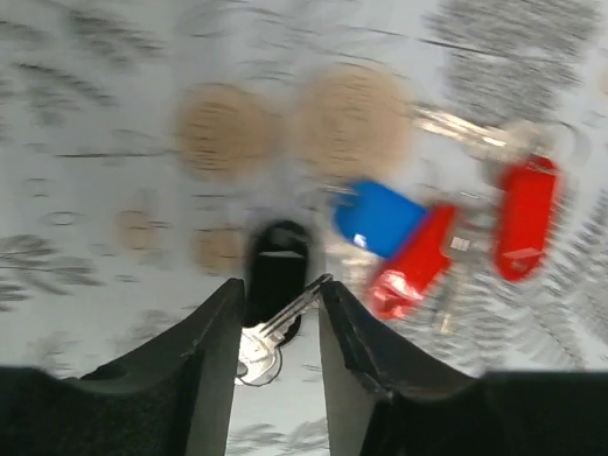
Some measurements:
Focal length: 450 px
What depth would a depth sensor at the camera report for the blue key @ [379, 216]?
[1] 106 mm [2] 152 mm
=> [2]
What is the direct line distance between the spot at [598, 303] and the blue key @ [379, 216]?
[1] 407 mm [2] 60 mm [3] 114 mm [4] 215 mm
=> [3]
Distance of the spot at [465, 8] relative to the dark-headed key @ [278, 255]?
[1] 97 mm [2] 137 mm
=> [1]
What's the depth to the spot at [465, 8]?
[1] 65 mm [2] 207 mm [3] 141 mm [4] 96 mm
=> [3]
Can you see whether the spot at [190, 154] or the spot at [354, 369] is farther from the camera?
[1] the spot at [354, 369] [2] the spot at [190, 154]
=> [2]
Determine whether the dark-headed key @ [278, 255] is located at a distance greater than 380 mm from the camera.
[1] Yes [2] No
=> [2]
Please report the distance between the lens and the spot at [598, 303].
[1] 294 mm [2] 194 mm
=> [2]
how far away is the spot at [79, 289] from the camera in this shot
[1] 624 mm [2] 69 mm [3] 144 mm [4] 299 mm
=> [3]
